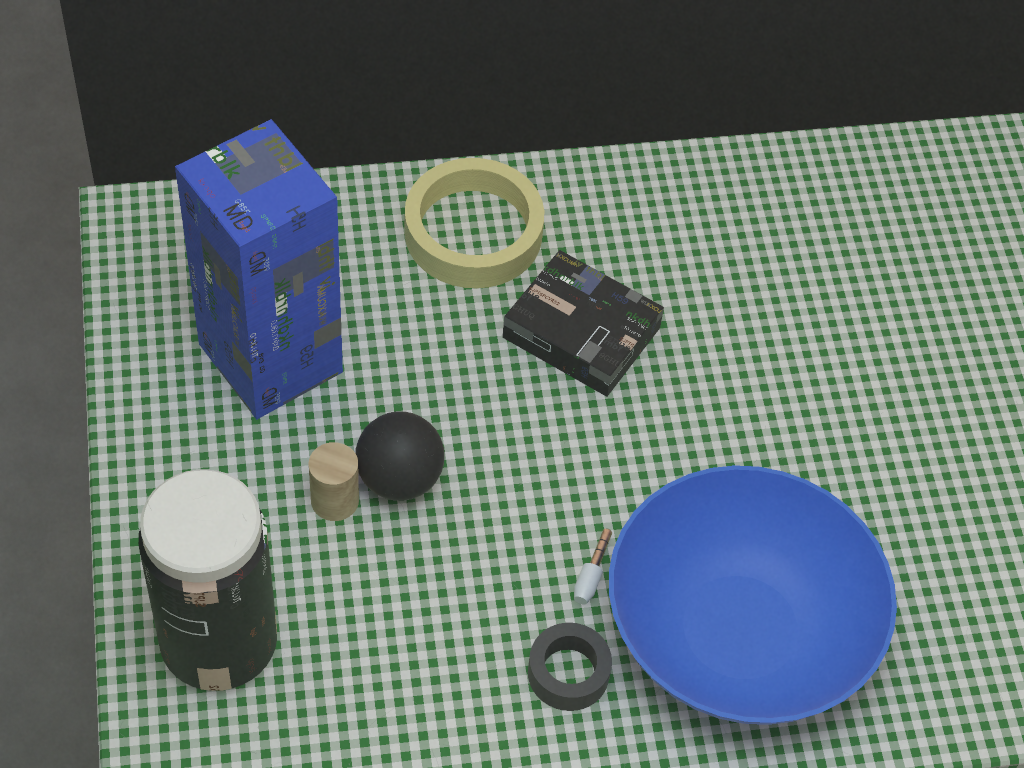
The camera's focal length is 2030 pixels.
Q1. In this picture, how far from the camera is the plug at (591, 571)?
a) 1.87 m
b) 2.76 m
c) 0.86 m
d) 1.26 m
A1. d

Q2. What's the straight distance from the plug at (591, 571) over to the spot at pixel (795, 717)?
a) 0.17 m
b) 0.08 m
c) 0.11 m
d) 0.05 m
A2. a

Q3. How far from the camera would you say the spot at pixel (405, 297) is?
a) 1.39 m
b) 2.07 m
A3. a

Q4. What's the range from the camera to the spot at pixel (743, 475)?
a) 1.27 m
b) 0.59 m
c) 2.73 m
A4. a

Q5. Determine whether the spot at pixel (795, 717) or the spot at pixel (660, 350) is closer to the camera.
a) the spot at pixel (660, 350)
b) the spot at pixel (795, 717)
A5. b

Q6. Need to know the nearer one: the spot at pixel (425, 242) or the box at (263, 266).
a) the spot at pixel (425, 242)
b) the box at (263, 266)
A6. b

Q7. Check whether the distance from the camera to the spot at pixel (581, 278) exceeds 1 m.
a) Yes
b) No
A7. a

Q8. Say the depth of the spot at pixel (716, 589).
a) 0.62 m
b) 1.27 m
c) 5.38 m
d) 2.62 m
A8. b

